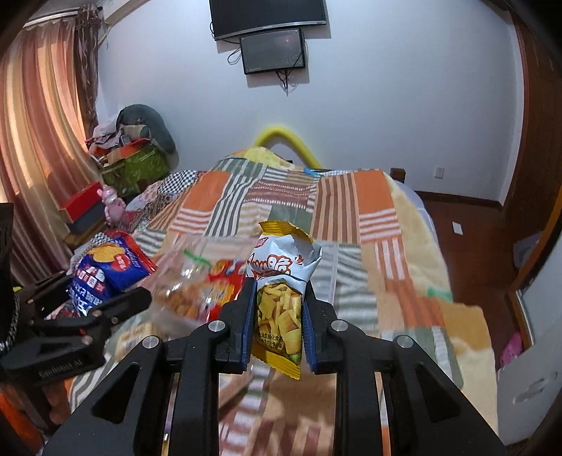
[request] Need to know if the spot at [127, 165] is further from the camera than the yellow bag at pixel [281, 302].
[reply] yes
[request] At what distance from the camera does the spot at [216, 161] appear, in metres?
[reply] Roughly 1.617 m.
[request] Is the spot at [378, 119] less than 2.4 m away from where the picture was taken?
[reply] yes
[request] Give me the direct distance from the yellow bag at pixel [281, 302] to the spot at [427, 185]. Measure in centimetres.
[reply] My estimate is 181.8 cm.
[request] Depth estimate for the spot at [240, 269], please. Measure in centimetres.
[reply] It's roughly 28.3 cm from the lens.
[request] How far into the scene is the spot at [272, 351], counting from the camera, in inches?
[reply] Maybe 3.7 in.
